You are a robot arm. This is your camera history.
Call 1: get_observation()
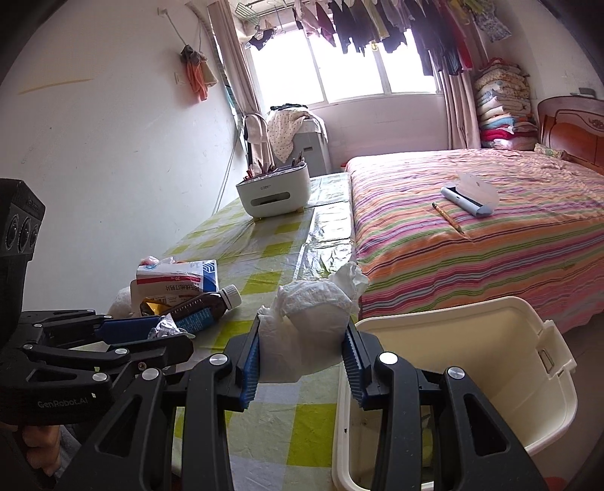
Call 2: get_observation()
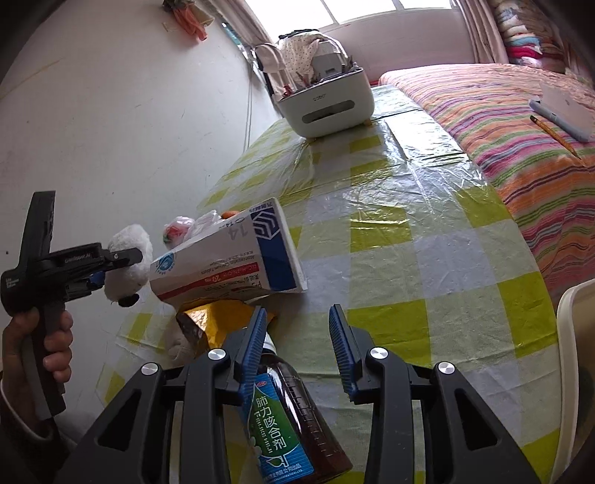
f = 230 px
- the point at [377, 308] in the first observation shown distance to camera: 34.1 centimetres
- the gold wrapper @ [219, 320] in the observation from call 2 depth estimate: 14.6 centimetres
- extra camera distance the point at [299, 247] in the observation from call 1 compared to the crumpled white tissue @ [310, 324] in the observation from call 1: 33.9 centimetres
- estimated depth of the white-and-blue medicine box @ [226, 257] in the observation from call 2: 16.9 centimetres
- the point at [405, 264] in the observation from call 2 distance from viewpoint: 16.2 centimetres
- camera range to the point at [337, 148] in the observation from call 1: 253.3 centimetres
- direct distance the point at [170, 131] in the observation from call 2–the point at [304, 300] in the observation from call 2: 84.3 centimetres
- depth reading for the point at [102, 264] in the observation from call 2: 16.2 centimetres
